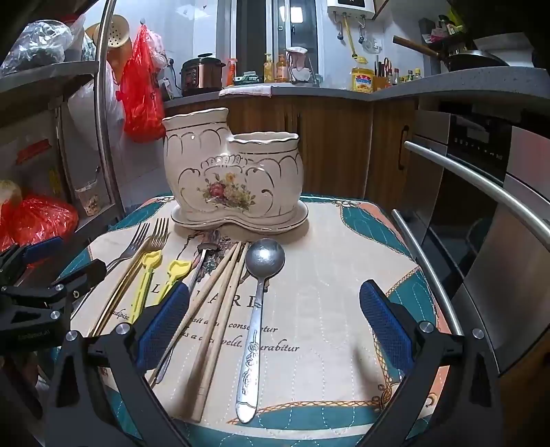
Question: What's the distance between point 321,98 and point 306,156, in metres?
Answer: Somewhere around 0.322 m.

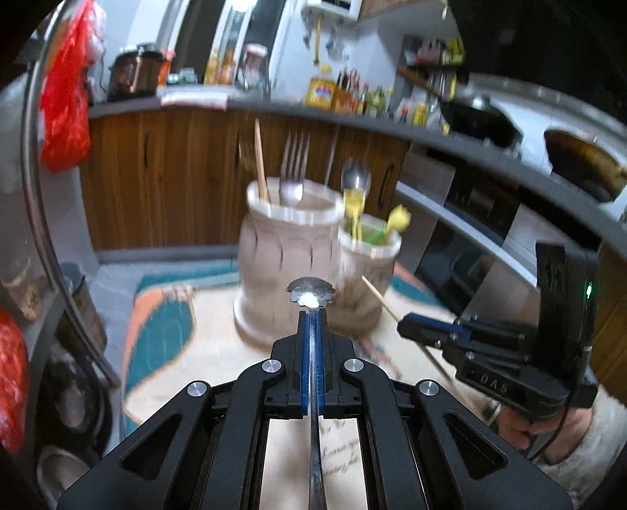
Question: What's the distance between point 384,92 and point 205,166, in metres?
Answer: Somewhere around 1.074 m.

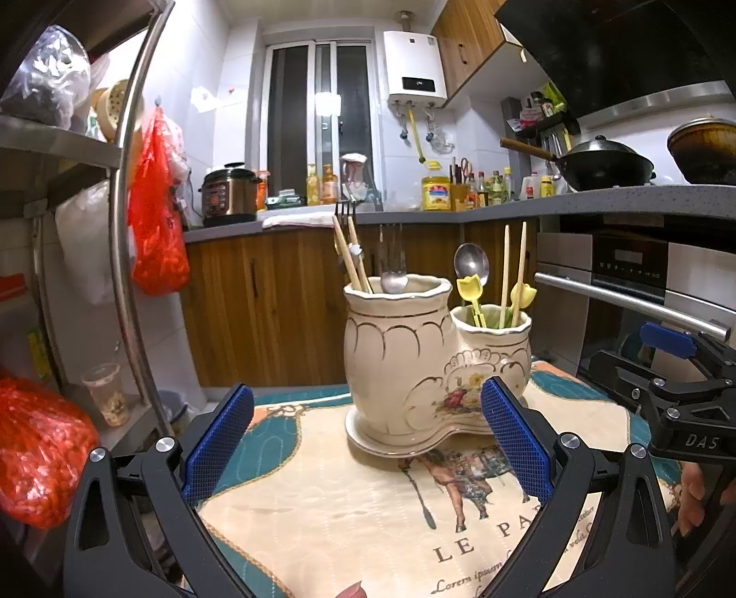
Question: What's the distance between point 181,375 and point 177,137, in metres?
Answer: Somewhere around 0.946 m.

